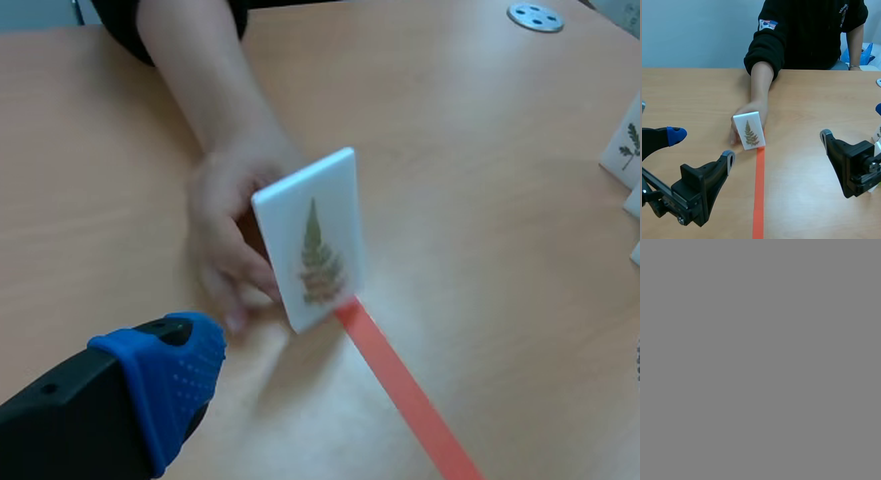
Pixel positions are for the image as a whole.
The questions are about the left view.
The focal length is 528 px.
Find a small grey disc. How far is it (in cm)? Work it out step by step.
Pixel: (536, 13)
Edges: (507, 10), (562, 24)
Apparent size = sqrt((562 - 507)^2 + (24 - 10)^2) = 57 px
Actual size ≈ 7.4 cm
Depth = focal length * actual size / apparent size = 528 * 7.4 / 57 = 68.5 cm
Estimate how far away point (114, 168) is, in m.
0.39
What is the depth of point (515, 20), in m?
0.66
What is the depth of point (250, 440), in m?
0.28
